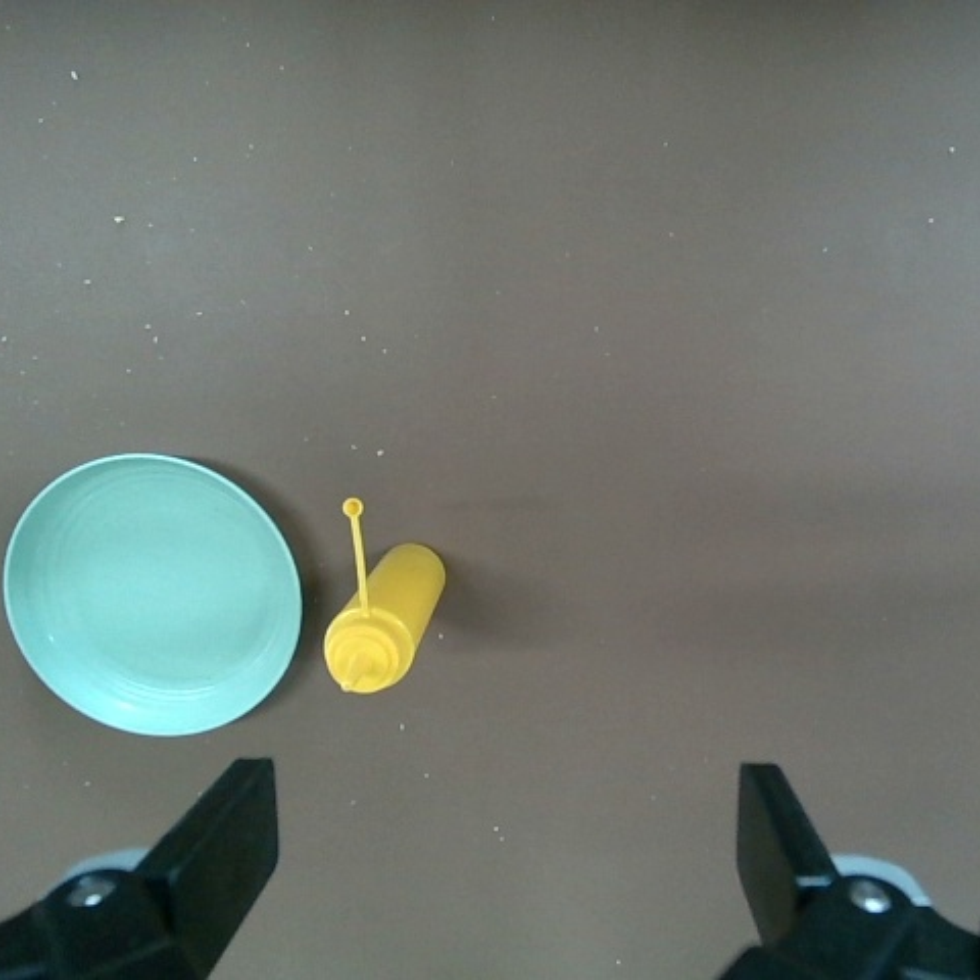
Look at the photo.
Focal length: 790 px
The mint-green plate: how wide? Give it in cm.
19.8 cm.

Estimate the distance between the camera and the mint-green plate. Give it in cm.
54.7 cm.

